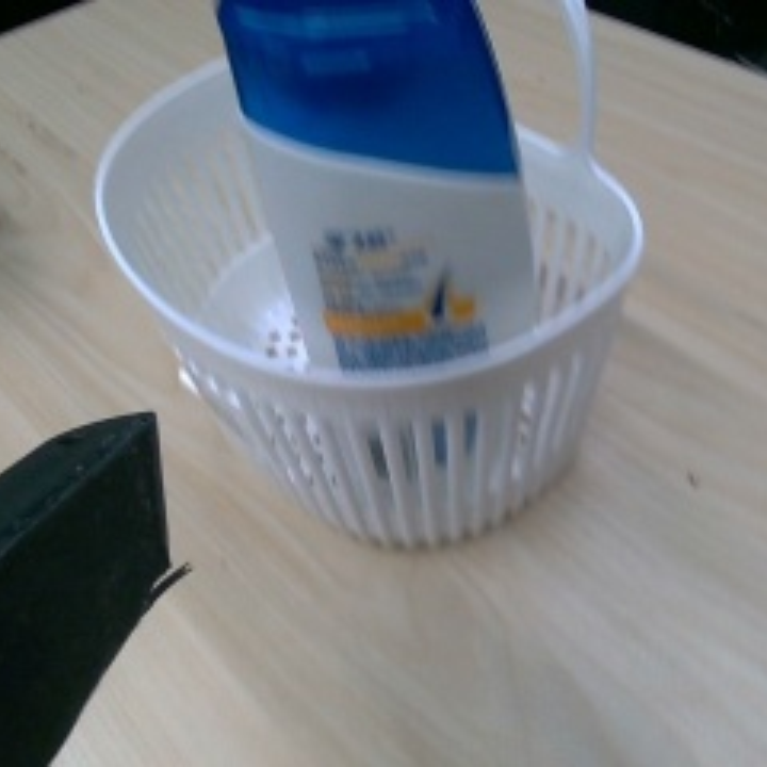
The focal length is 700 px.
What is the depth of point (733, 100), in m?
0.379
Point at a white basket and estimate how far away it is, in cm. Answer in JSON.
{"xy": [417, 452], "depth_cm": 18.0}
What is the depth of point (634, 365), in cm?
27.5
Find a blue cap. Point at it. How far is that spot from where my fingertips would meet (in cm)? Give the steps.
Where the fingertips would meet: pixel (488, 423), depth ≈ 11.2 cm
Blue cap: pixel (365, 75), depth ≈ 12.7 cm
Forward = object depth - fingertip depth = 12.7 - 11.2 = 1.5 cm
Right of the fingertips ≈ -2.1 cm
Down from the fingertips ≈ -6.3 cm
Straight-line distance = √(forward² + right² + down²) = √(1.5² + (-2.1)² + (-6.3)²) = 6.8 cm
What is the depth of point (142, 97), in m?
0.408
